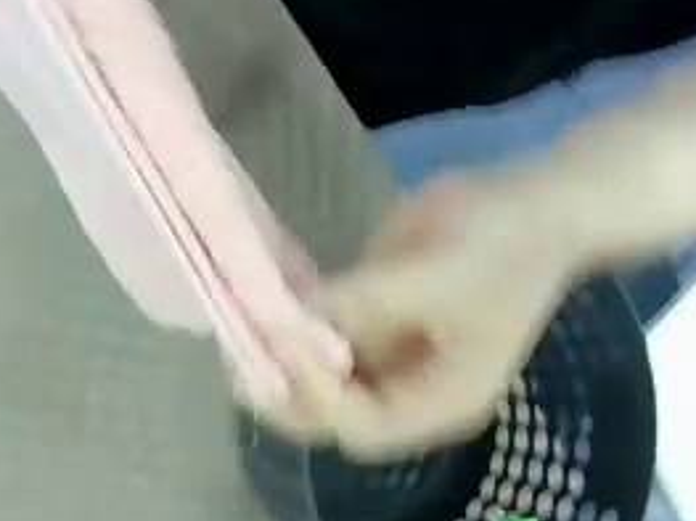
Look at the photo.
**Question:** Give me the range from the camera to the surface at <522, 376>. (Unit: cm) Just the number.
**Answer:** 70.0

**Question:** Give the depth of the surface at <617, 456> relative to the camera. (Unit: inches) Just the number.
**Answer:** 24.1

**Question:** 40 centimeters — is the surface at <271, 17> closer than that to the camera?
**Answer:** no

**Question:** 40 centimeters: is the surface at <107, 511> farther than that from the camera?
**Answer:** yes

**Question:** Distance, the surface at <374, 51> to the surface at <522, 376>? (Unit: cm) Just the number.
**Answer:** 26.9

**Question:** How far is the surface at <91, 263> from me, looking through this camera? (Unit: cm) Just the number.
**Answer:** 63.6

